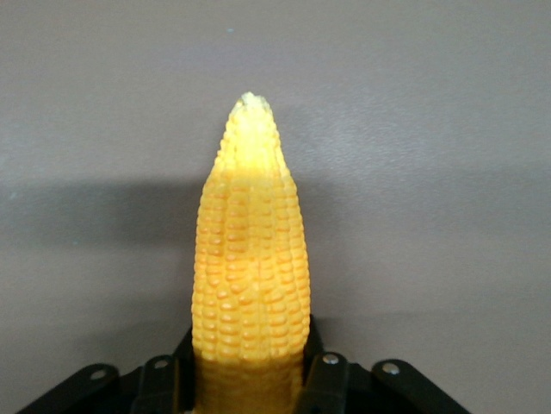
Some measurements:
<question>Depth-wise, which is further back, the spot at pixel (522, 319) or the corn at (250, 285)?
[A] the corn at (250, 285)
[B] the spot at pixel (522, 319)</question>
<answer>B</answer>
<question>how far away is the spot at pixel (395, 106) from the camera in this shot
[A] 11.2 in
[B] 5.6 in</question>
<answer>B</answer>
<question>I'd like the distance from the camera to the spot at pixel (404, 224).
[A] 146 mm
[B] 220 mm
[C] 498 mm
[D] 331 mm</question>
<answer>A</answer>
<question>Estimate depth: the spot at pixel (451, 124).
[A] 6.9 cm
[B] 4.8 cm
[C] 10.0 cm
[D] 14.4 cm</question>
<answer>D</answer>
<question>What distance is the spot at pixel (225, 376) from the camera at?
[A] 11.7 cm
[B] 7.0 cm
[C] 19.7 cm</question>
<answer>A</answer>
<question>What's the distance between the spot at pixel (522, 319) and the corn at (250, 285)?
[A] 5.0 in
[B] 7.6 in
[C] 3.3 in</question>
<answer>A</answer>
